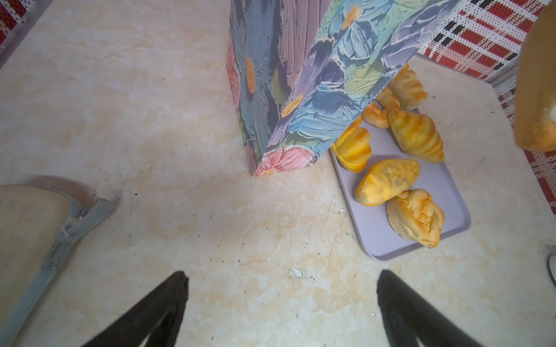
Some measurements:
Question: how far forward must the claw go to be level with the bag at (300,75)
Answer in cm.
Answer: 9.0 cm in the pointing direction.

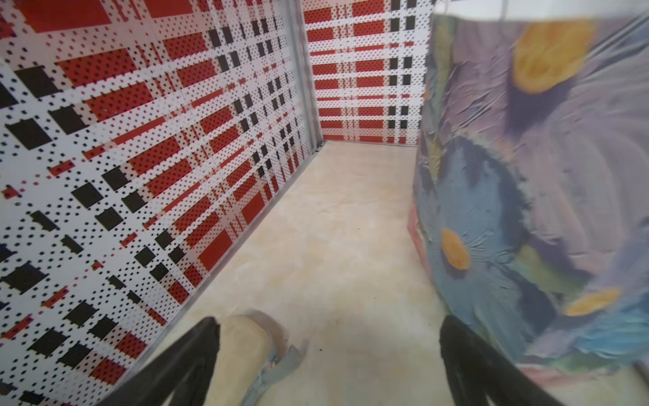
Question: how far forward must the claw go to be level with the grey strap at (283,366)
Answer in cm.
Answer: 7.3 cm in the pointing direction.

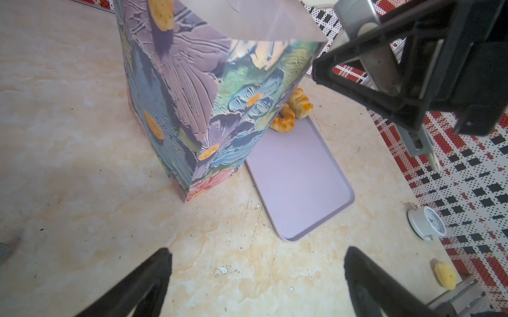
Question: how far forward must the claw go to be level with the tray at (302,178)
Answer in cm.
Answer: 29.9 cm in the pointing direction.

